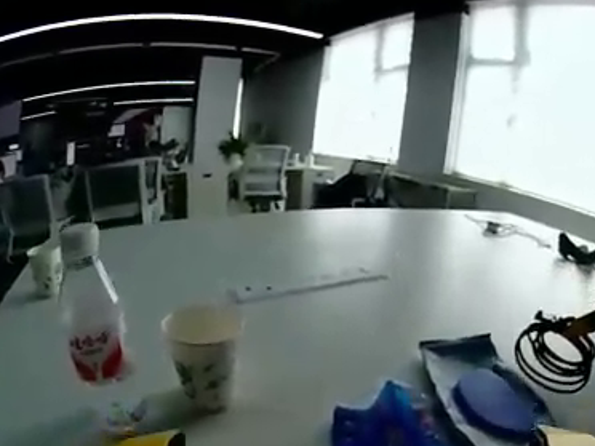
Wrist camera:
(1) I want to know how far the spot at pixel (144, 42) is from the camera. (Unit: meters) Leave out the unit.
Solution: 4.3
(2) Length of the straight line joining the spot at pixel (114, 280) and the spot at pixel (354, 115) (meters)? Leave out the unit.
Solution: 3.9
(3) Is the spot at pixel (331, 358) more in the foreground than the spot at pixel (114, 280)? Reply YES or NO.
Solution: YES
